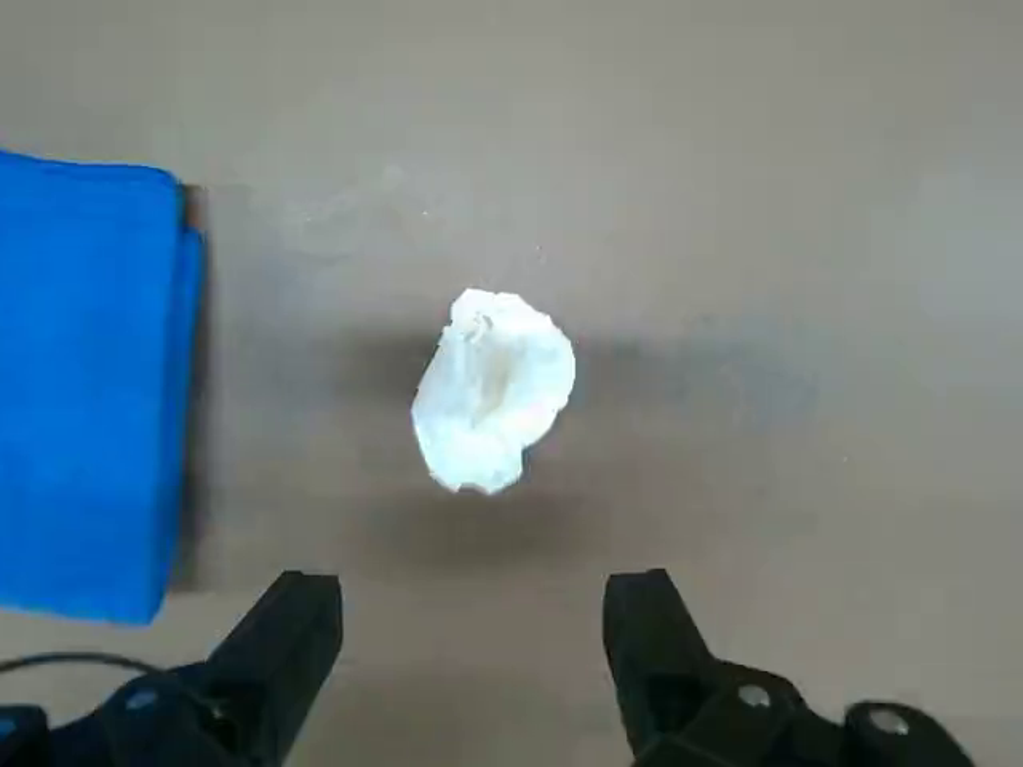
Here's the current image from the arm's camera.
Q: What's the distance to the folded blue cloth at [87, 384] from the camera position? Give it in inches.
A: That's 9.4 in.
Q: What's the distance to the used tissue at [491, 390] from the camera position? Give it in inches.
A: That's 10.1 in.
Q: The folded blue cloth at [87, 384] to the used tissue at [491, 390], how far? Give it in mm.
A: It comes to 158 mm.
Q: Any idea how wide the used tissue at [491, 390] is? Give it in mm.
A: Best guess: 59 mm.
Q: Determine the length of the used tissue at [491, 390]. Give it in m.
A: I'd guess 0.083 m.
